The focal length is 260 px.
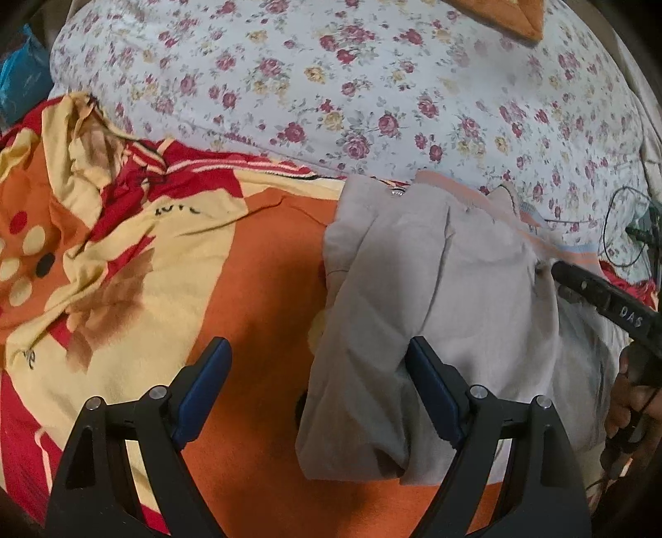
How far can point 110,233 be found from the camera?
0.196 metres

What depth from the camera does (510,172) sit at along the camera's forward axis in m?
0.263

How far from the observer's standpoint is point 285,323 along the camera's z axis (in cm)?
16.6

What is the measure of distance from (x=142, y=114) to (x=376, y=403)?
0.419m

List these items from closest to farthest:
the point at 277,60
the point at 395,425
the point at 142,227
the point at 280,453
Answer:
the point at 395,425 → the point at 280,453 → the point at 142,227 → the point at 277,60

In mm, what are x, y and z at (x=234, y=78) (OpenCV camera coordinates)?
(-104, -236, 234)

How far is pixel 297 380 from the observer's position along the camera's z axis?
0.144m

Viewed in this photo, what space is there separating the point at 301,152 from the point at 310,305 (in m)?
0.195

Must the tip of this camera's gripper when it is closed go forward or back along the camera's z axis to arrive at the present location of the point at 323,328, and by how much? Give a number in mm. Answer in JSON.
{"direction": "forward", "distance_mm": 38}

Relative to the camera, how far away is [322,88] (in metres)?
0.241

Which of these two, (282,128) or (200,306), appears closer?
(200,306)

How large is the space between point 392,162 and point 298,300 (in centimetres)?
20.8

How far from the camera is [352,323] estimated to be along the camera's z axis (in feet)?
0.395

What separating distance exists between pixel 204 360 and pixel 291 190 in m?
0.209

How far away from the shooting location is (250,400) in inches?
5.20

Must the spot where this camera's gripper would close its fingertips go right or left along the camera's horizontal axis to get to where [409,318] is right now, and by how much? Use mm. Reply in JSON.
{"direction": "right", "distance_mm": 44}

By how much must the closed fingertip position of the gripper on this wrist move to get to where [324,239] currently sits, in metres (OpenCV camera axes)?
(0.004, -0.058, 0.057)

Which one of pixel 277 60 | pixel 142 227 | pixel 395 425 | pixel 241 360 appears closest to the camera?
pixel 395 425

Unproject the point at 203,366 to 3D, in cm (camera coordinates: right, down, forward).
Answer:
(-4.4, 3.6, 8.5)

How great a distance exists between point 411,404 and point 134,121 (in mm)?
440

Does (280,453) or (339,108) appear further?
(339,108)

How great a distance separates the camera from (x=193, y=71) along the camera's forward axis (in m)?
0.225

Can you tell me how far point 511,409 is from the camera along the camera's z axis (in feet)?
0.185

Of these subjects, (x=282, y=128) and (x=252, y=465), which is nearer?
(x=252, y=465)

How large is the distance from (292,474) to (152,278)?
0.521 feet

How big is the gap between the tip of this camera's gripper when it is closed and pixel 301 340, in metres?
0.034

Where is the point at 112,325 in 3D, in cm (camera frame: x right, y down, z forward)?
(-14.7, 3.9, 13.4)
